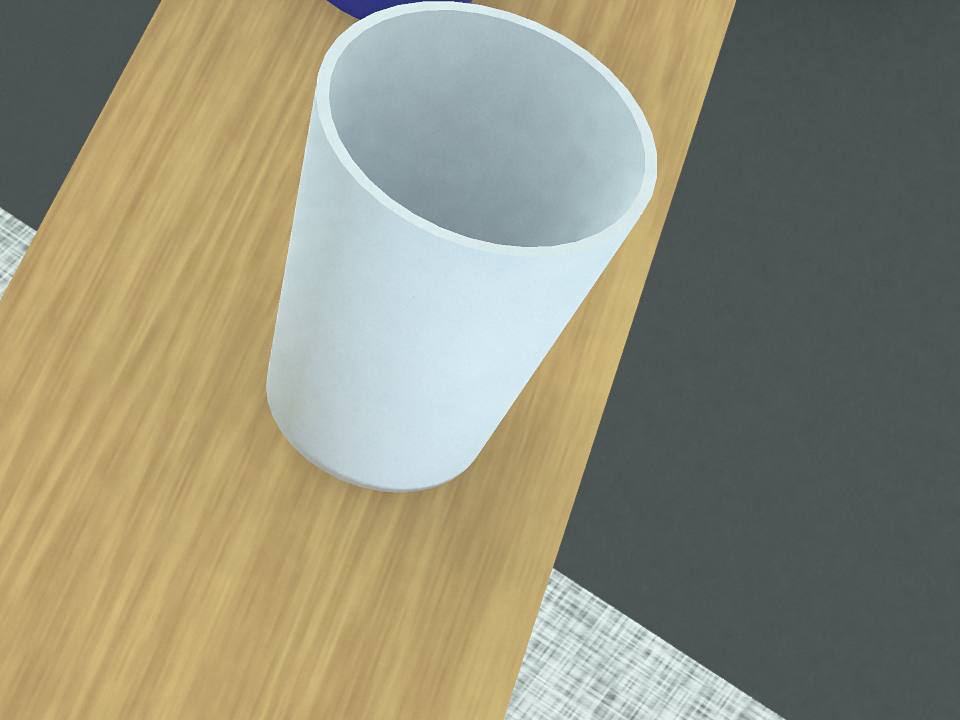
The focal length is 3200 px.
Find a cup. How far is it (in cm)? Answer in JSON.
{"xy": [414, 295], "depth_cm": 72.6}
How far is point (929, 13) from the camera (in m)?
3.13
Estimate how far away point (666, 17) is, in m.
0.94
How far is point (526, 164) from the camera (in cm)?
78.4
